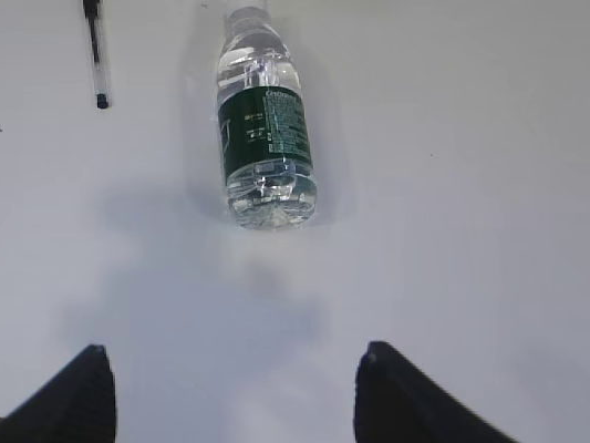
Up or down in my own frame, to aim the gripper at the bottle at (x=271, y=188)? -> Shift down.
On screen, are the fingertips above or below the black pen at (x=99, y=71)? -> In the camera image, the fingertips are below the black pen at (x=99, y=71).
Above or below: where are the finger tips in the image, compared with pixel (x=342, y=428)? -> In the image, the finger tips are above pixel (x=342, y=428).
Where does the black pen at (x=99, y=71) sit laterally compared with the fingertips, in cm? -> Best guess: 9.8 cm left.
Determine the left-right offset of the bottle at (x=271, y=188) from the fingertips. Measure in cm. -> 2.8 cm right.
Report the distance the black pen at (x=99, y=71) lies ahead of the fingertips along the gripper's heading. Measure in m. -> The black pen at (x=99, y=71): 0.348 m.
